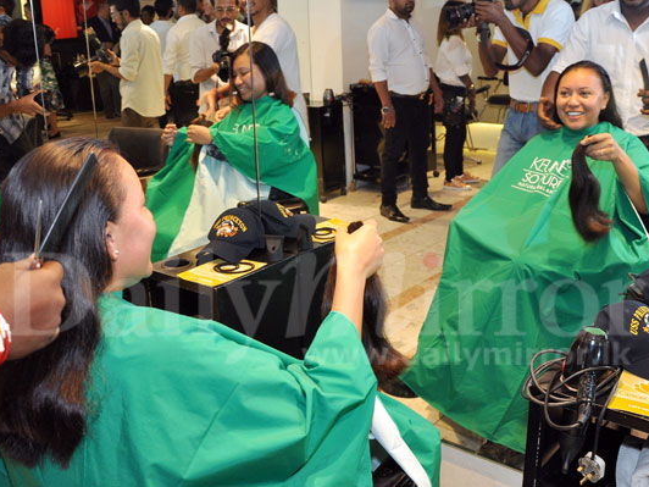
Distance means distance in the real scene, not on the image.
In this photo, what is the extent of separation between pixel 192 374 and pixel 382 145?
2.19 m

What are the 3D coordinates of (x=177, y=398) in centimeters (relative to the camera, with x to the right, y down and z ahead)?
(-22, 23, 103)

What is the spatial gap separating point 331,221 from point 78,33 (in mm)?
1232

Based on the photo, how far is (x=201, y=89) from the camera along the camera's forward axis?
275cm

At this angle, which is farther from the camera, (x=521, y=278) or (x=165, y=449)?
(x=521, y=278)

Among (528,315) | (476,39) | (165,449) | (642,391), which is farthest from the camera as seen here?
(476,39)

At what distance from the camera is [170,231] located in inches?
113

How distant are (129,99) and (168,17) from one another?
1.15 feet

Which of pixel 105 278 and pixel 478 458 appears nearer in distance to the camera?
pixel 105 278

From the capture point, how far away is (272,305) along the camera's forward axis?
2.03 metres

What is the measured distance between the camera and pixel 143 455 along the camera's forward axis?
1015mm

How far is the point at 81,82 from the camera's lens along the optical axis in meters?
2.66

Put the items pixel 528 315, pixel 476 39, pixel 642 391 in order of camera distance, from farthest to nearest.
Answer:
1. pixel 476 39
2. pixel 528 315
3. pixel 642 391

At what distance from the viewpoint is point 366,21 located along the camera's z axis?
2751 mm

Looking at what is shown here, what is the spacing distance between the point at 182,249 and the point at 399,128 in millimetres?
1058

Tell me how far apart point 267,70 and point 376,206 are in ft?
2.77

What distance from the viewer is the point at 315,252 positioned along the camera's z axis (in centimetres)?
210

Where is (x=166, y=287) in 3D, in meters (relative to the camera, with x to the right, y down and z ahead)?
(-0.45, 0.12, 1.93)

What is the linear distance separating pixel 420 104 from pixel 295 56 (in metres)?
0.56

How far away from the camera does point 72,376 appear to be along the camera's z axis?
38.3 inches

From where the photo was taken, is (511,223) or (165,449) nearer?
(165,449)

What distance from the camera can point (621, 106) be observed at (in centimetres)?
221

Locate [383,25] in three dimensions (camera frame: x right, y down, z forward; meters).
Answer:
(0.23, -0.87, 2.72)
